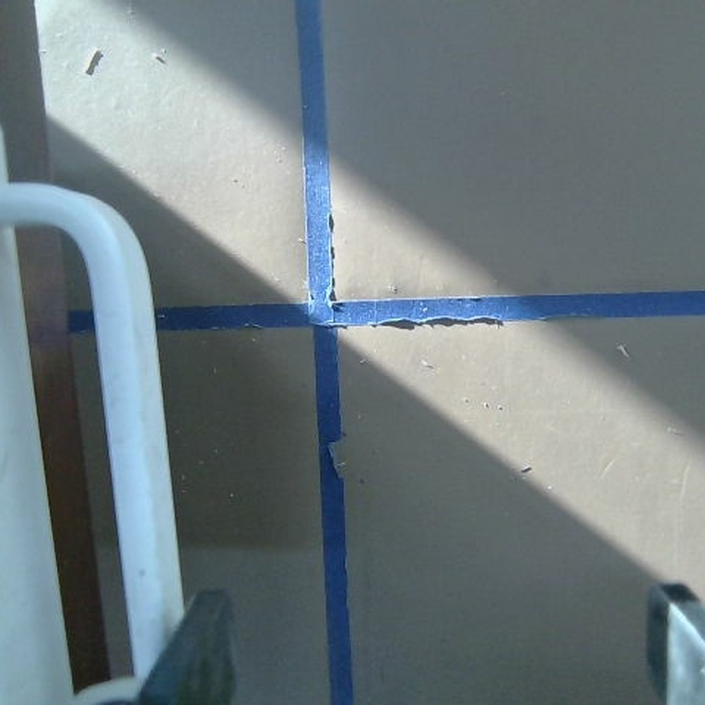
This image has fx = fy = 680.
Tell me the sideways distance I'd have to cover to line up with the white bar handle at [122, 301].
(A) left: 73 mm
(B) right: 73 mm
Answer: (A) left: 73 mm
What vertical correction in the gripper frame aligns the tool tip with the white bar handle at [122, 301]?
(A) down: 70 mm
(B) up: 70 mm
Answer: (B) up: 70 mm
